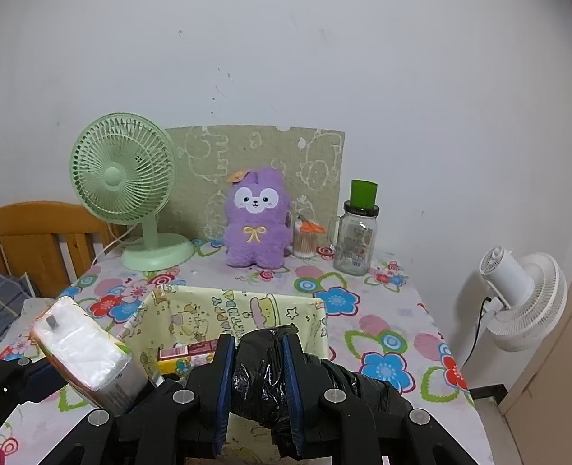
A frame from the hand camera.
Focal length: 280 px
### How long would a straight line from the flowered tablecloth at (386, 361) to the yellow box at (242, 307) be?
Around 0.212 meters, point to point.

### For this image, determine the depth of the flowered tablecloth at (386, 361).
I'd say 0.333 meters.

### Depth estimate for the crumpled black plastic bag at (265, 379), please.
Maybe 0.097 meters.

